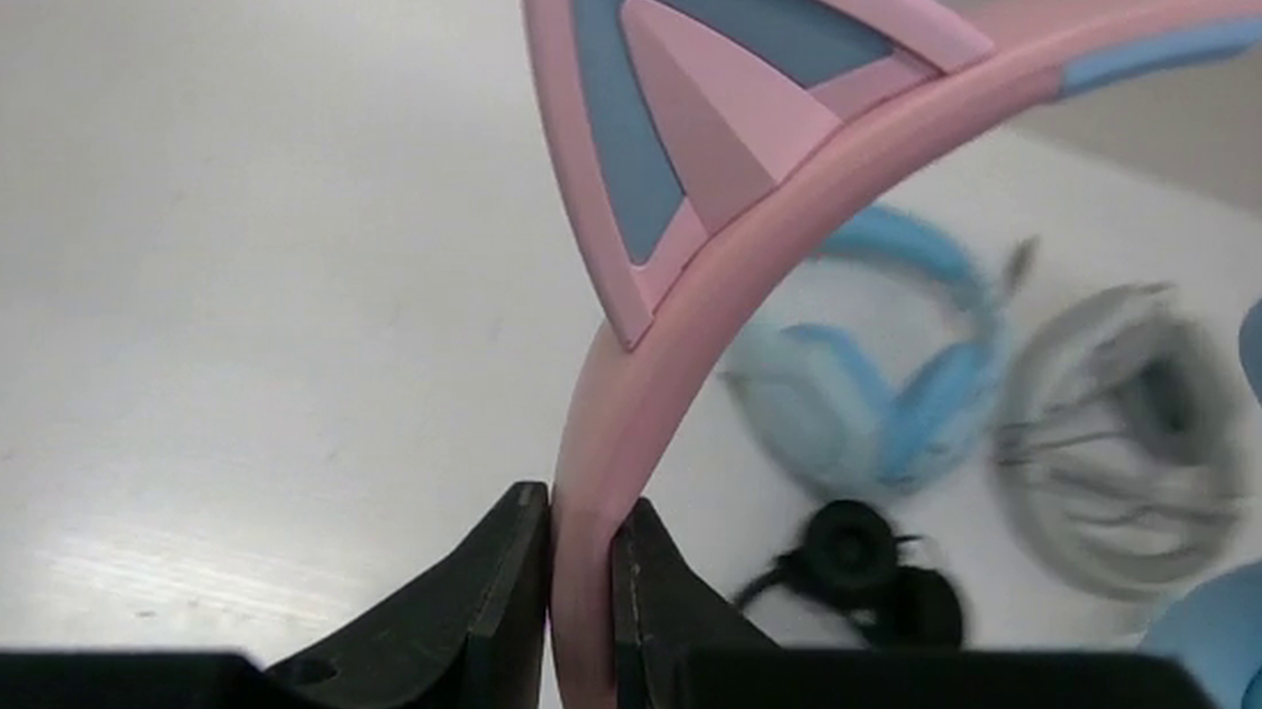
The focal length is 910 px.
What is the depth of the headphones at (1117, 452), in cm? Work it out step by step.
Actual size ≈ 23.2 cm
Edge pixels: (1101, 292), (1132, 601)
Size in pixels = sqrt((1132 - 1101)^2 + (601 - 292)^2) = 311 px
Depth = focal length * actual size / size in pixels = 910 * 23.2 / 311 = 67.9 cm
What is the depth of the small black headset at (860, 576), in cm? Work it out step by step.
Actual size ≈ 7.3 cm
Edge pixels: (848, 621), (878, 515)
Size in pixels = sqrt((878 - 848)^2 + (621 - 515)^2) = 110 px
Depth = focal length * actual size / size in pixels = 910 * 7.3 / 110 = 60.4 cm
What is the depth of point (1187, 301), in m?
0.811
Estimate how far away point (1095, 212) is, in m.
0.808
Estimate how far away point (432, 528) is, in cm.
55.6
